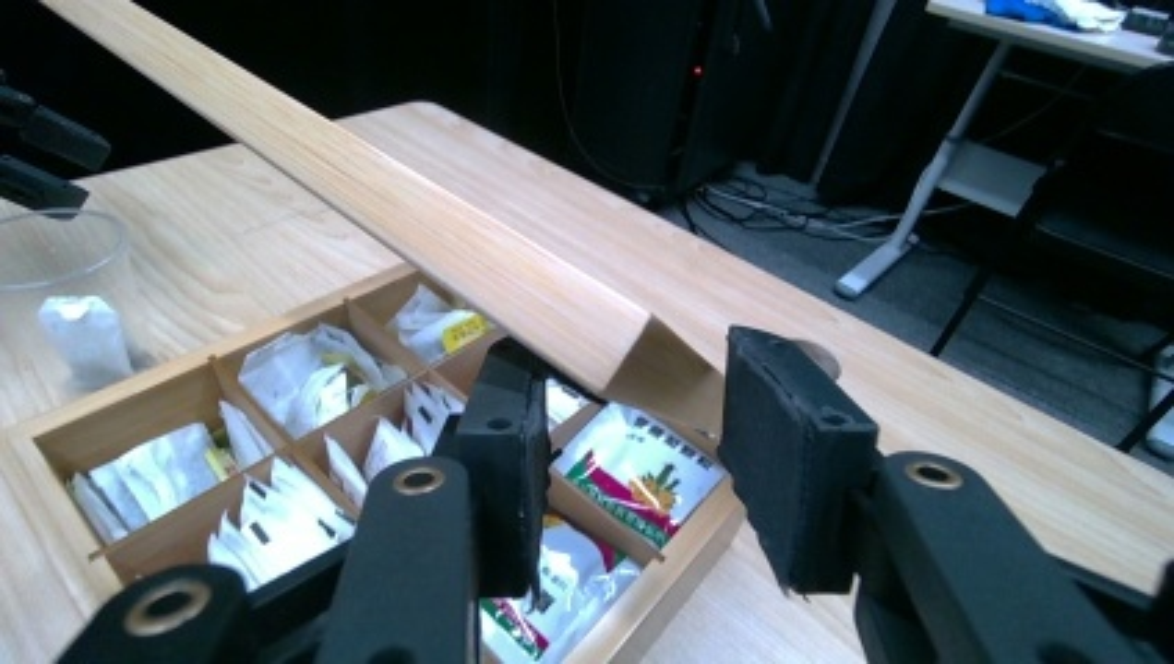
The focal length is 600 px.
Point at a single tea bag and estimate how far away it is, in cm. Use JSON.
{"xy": [84, 338], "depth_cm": 31.6}
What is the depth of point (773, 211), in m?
2.125
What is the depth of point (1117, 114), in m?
1.072
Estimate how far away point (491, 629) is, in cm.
21.1
